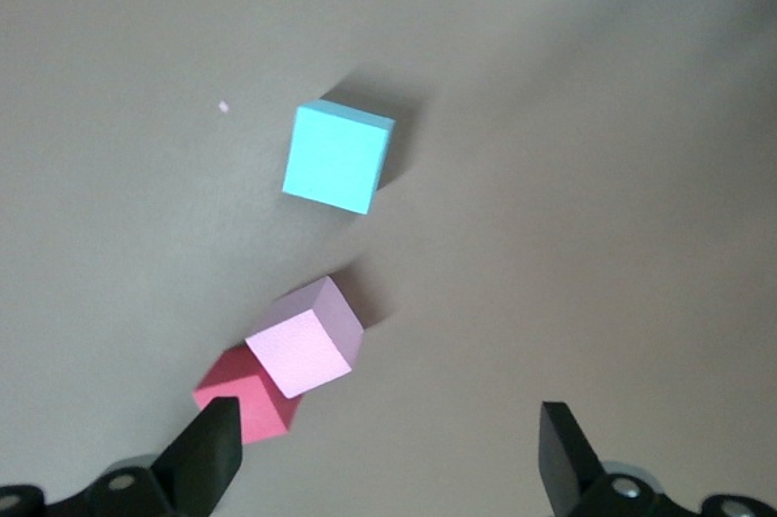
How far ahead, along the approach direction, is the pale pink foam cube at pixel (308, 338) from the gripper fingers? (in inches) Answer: It's 8.3 in.
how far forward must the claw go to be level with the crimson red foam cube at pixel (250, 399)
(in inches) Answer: I'd say 9.2 in.
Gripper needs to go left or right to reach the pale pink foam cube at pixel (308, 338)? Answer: It's left for the pale pink foam cube at pixel (308, 338).
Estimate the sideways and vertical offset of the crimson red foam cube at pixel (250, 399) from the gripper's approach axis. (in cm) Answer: The sideways and vertical offset from the gripper's axis to the crimson red foam cube at pixel (250, 399) is 12.8 cm to the left and 9.0 cm down.
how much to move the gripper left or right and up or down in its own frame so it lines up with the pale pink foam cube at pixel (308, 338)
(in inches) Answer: To center the pale pink foam cube at pixel (308, 338) on the tool axis, the gripper moves 3.0 in to the left and 1.3 in down.
